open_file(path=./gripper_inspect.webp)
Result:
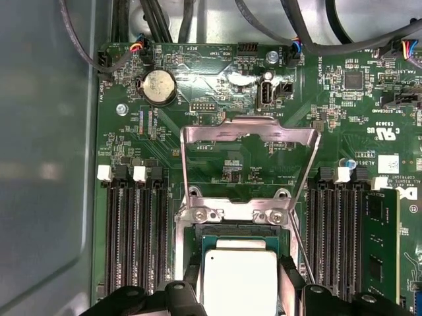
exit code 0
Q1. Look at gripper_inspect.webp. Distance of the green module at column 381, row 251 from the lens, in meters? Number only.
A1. 0.140

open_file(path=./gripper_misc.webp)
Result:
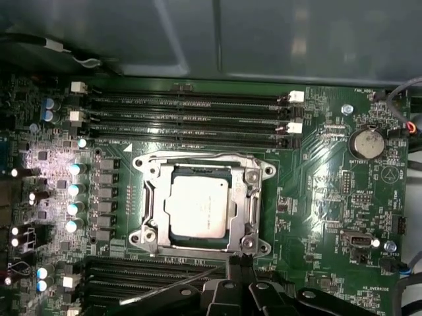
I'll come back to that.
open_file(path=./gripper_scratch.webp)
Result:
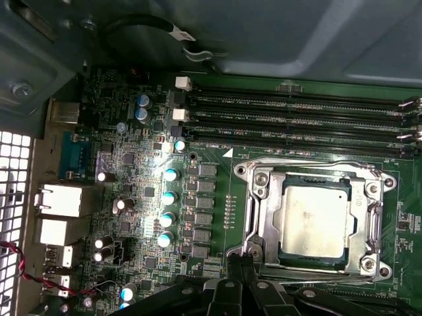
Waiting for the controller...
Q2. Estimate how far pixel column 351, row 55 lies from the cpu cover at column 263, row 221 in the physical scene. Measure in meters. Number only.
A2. 0.105

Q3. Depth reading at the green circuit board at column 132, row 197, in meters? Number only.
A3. 0.174

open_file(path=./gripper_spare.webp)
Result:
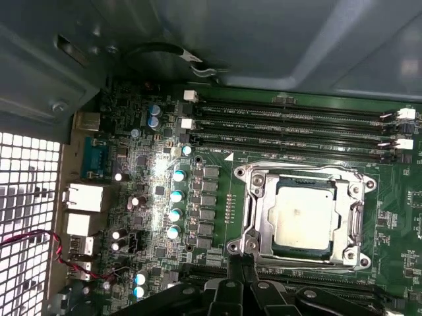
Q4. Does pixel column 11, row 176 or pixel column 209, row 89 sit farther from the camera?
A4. pixel column 209, row 89

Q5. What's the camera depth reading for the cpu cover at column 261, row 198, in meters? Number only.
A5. 0.187

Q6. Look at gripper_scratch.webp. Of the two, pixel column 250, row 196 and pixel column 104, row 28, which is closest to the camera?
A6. pixel column 104, row 28

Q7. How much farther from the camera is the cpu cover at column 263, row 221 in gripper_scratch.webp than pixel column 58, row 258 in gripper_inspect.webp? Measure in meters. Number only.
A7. 0.031

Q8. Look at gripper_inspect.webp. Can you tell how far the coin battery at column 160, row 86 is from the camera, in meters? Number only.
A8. 0.160

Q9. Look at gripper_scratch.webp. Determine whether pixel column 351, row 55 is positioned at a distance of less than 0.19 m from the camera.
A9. Yes.

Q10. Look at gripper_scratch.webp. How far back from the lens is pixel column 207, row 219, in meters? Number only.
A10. 0.163

